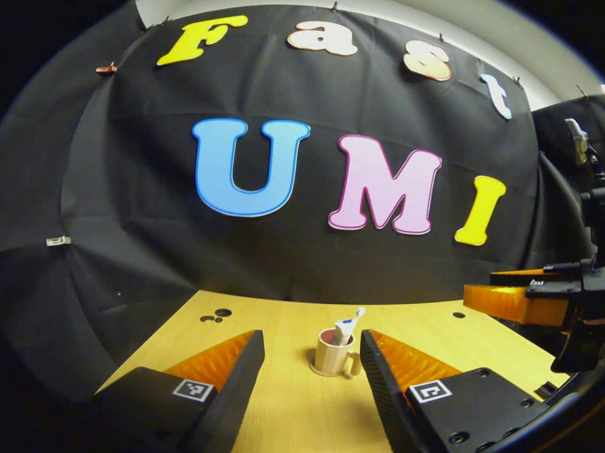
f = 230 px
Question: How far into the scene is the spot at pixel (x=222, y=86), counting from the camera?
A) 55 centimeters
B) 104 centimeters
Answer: A

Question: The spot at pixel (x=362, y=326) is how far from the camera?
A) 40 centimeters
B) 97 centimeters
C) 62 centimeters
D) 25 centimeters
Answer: C

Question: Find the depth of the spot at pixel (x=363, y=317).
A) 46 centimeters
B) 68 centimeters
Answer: B

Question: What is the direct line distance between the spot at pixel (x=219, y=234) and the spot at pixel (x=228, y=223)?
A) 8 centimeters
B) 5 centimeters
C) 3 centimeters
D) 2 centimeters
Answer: B

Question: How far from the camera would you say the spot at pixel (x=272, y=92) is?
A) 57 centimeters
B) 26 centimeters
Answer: A

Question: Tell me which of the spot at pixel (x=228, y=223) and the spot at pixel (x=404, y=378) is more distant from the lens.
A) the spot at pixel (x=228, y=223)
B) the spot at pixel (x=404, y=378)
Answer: A

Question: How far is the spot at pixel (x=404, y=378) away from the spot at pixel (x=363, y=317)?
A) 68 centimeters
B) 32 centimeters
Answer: A

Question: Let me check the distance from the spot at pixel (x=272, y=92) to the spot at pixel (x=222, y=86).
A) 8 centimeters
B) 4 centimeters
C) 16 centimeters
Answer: C

